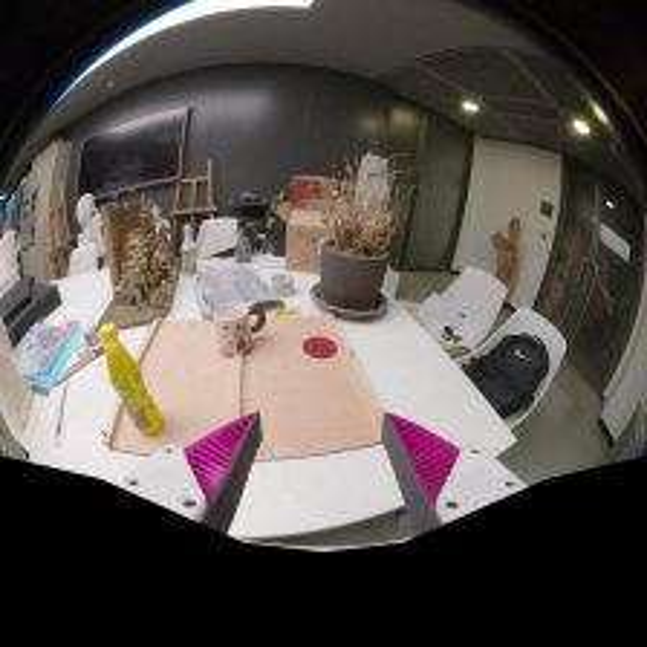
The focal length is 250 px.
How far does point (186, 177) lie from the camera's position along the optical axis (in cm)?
200.2

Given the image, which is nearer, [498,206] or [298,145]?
[298,145]

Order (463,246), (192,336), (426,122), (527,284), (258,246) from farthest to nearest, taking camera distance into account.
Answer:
1. (463,246)
2. (527,284)
3. (426,122)
4. (258,246)
5. (192,336)

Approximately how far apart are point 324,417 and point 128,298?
739 mm

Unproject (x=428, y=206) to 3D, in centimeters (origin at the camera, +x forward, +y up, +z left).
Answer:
(323.6, 172.3, -155.6)

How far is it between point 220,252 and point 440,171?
326.2cm

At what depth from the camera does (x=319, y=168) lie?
95.39 inches

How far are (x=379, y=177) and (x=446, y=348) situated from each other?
1687 mm

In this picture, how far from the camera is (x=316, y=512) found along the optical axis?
305 millimetres

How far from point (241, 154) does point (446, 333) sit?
8.175 ft

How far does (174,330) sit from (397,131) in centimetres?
331.3

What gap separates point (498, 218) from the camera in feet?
9.631

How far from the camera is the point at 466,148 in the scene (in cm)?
283.3

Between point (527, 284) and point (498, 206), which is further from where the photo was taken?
point (498, 206)

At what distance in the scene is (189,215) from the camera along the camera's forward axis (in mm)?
2242

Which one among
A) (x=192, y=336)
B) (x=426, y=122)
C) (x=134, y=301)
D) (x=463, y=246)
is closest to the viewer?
(x=192, y=336)

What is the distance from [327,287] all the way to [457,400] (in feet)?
1.699

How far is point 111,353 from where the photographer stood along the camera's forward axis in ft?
0.883

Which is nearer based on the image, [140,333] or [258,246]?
[140,333]

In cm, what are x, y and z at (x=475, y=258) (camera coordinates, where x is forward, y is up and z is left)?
(357.9, 107.2, -252.4)

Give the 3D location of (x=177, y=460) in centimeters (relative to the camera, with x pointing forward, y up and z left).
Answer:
(8.4, -6.1, 6.5)

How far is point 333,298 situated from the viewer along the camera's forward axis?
2.677ft

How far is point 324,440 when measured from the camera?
1.393ft
